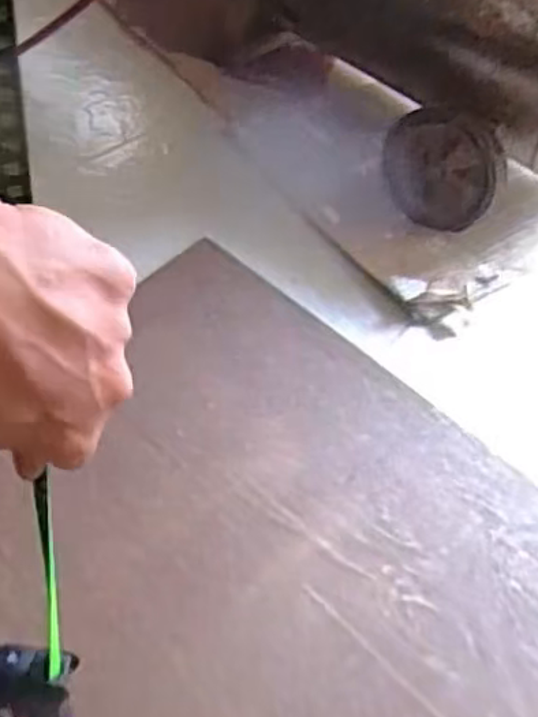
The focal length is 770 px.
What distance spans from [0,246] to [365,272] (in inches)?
24.49

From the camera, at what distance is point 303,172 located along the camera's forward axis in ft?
3.100

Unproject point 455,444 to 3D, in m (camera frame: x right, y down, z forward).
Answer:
(0.162, 0.072, 0.767)

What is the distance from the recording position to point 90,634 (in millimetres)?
584

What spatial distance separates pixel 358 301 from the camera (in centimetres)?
84.4

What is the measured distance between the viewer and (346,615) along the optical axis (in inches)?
25.46

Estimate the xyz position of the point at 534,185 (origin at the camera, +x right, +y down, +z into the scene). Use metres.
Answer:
(0.308, -0.214, 0.976)

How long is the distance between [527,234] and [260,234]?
0.313 m

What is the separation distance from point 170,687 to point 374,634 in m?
0.165

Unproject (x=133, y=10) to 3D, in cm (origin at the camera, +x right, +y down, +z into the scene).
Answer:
(-19.2, -50.5, 104.1)

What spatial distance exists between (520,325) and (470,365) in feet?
0.293

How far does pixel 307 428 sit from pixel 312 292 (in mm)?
168

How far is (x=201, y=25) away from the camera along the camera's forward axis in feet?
3.399

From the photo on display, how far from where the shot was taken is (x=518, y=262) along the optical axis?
3.017 ft

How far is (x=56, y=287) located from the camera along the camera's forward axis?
276 mm

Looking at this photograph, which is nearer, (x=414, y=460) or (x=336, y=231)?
(x=414, y=460)

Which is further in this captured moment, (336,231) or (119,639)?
(336,231)

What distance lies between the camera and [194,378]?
0.724 meters

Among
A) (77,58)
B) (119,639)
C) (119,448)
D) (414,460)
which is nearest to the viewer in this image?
(119,639)

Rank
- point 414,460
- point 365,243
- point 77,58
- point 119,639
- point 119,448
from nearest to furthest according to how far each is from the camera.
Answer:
point 119,639 < point 119,448 < point 414,460 < point 365,243 < point 77,58

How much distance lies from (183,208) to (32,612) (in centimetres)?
46.2

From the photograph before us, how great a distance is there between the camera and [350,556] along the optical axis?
675 millimetres
